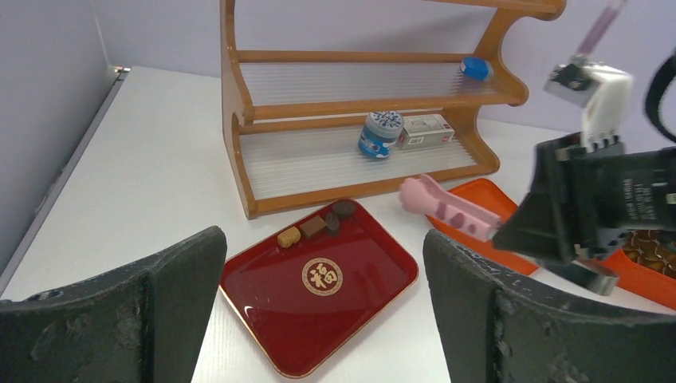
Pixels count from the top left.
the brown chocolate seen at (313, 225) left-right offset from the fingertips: Left 30 mm.
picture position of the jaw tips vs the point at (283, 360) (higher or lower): Higher.
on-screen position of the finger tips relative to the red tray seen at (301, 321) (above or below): Above.
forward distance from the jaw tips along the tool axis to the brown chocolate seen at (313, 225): 200 mm.
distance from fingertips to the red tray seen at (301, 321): 307 mm.
